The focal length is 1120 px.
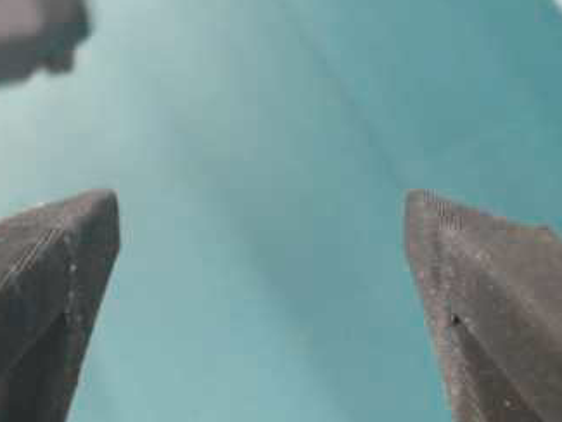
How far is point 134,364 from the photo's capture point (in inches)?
17.64

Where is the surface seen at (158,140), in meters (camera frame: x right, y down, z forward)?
(-0.054, -0.031, 0.497)

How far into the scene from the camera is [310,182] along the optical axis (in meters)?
0.51

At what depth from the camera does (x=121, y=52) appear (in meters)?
0.51

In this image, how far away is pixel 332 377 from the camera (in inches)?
18.40

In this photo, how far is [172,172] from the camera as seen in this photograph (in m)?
0.49

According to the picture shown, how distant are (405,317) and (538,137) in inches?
4.73

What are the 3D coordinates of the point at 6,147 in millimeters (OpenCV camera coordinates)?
(-116, -27, 475)

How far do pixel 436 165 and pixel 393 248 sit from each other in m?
0.05

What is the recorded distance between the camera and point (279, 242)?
19.26 inches

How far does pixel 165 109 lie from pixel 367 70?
4.11 inches

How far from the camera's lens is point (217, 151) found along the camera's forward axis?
0.50m

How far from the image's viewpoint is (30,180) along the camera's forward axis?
47.1cm

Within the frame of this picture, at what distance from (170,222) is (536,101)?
19.3 centimetres

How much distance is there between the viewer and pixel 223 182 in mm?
496

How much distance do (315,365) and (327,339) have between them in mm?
13

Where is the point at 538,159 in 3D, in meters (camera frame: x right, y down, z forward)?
(0.123, -0.024, 0.538)

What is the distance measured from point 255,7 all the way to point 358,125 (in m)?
0.08
